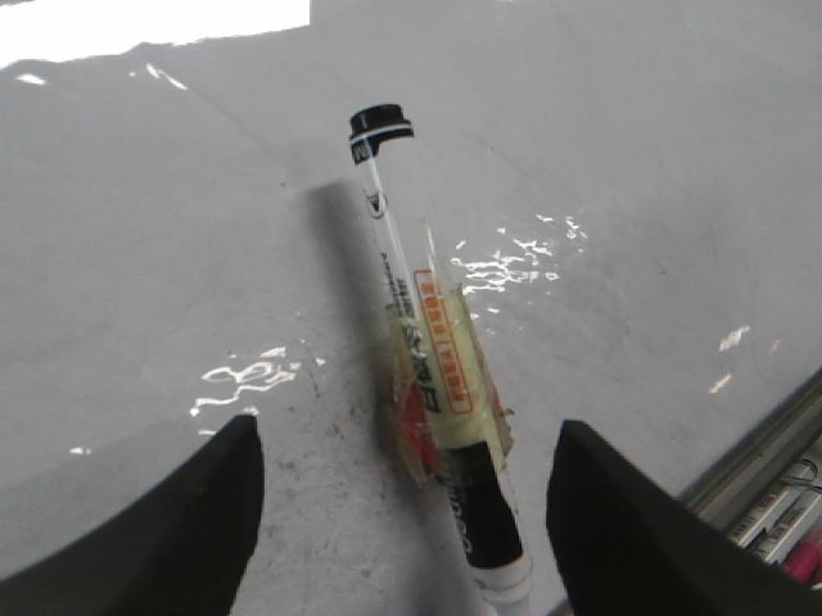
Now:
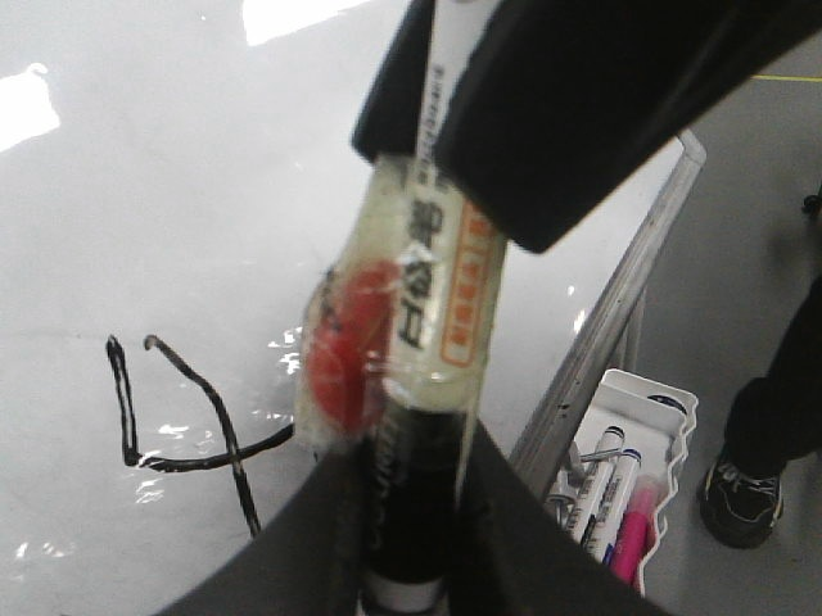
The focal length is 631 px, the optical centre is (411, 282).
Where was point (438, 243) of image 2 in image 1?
moved
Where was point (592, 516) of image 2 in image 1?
[764, 530]
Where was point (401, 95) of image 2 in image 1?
moved
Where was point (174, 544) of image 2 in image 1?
[514, 342]
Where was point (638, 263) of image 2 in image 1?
out of view
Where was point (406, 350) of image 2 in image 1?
moved
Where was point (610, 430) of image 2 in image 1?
[804, 462]
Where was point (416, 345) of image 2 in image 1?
moved
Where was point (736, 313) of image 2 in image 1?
out of view
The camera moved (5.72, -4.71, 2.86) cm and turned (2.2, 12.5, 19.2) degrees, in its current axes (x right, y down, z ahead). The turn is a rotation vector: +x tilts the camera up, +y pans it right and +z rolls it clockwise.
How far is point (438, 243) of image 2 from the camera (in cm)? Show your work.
Match in image 1: it moved, so can't triangulate
Depth ≈ 8.4 cm
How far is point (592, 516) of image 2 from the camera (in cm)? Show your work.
Match in image 1: (764, 530)
Lens distortion: small
Without the rotation = (764, 530) rotated by (-2.2, -12.5, -19.2) degrees = (663, 434)
Disparity in y = 434 - 516 = -82 px
Pixels from centre = 434 - 282 = 152 px
Depth = (focal length · move down - pixels from centre · move ahead) / disparity = (631 · (-4.71) - 152 · 2.86) / (-82) = (-2972.01 - 434.72) / (-82) = -3406.73 / (-82) = 41.5 cm
